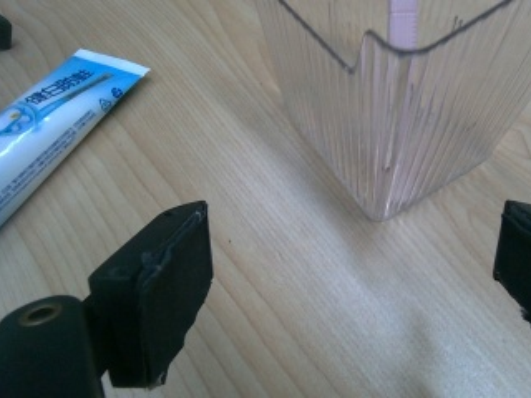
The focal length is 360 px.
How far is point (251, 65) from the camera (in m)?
0.240
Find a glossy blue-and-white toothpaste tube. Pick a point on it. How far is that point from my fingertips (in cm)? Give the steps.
Where the fingertips would meet: pixel (349, 219), depth ~ 11.2 cm
Glossy blue-and-white toothpaste tube: pixel (32, 135), depth ~ 19.0 cm
Ahead = object depth - fingertip depth = 19.0 - 11.2 = 7.8 cm
Right of the fingertips ~ -16.3 cm
Down from the fingertips ~ -4.0 cm
Distance = sqrt(ahead**2 + right**2 + down**2) = sqrt(7.8**2 + (-16.3)**2 + (-4.0)**2) = 18.5 cm
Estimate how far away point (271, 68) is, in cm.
23.7
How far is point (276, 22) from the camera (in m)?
0.144
